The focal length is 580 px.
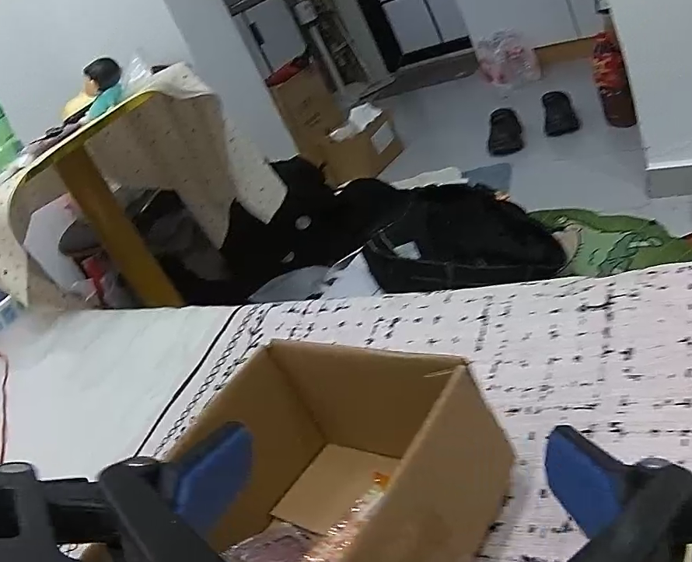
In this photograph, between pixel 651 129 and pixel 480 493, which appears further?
pixel 651 129

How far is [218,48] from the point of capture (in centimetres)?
168.8

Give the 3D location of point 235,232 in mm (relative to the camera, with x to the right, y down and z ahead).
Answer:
(-281, -123, 1465)

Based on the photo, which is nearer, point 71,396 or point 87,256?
point 71,396

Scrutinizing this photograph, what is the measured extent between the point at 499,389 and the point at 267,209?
887 mm

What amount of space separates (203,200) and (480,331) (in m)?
1.044

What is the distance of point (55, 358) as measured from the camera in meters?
0.803

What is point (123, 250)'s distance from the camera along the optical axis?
109.9 centimetres

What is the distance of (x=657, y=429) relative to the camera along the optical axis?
0.289m

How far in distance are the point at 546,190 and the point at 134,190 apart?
1097 mm

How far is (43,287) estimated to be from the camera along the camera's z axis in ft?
3.096

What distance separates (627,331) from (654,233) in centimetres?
92.3

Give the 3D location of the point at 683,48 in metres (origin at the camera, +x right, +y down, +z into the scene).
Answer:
(0.703, -0.502, 1.009)

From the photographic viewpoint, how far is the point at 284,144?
75.11 inches

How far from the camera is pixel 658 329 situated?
34.2cm

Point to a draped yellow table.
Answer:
(101, 177)

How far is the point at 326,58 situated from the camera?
3.004m

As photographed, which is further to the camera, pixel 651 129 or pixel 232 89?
pixel 232 89
